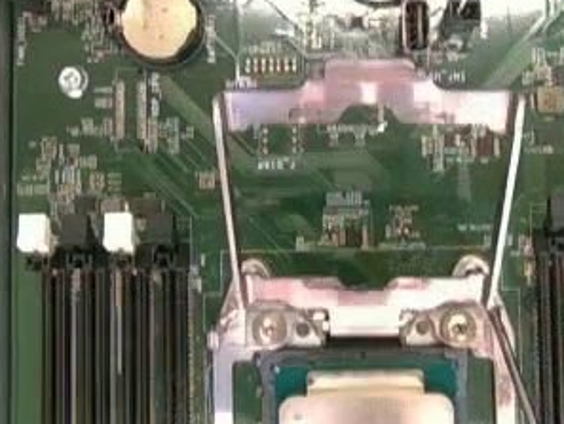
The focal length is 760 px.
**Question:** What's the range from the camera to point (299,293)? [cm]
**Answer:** 18.5 cm

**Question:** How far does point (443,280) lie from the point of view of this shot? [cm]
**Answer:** 18.3 cm

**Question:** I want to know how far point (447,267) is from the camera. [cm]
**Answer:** 18.9 cm

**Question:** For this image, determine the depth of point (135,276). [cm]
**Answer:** 19.2 cm

